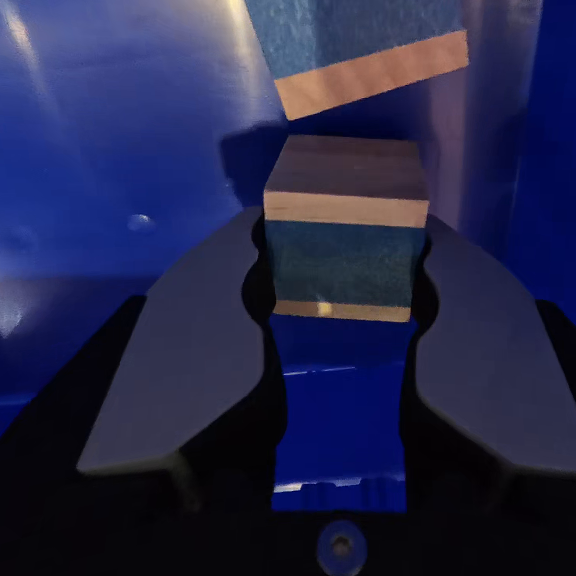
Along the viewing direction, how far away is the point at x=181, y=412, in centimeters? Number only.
7.2
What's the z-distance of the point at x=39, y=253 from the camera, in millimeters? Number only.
172
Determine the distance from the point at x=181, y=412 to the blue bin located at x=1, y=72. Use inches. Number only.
4.6
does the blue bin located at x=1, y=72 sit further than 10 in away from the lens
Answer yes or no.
no
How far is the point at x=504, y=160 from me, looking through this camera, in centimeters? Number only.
13.0
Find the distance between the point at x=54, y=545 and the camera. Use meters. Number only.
0.059
